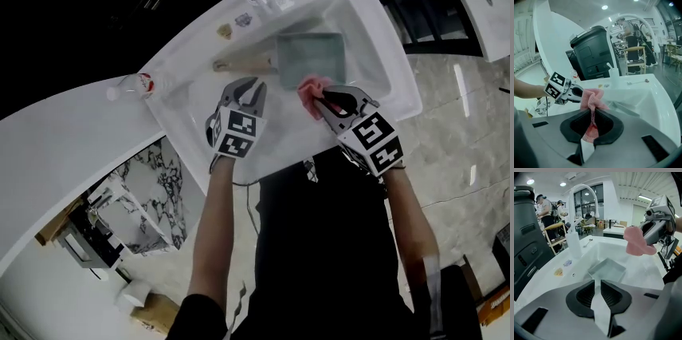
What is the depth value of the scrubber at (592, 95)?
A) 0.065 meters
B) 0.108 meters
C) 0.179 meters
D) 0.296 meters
B
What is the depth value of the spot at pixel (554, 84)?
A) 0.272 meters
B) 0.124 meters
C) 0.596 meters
B
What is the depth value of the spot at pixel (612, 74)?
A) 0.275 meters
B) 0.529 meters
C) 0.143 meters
A
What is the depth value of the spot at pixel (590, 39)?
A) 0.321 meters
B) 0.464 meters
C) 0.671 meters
B
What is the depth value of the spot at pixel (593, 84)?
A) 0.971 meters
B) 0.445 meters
B
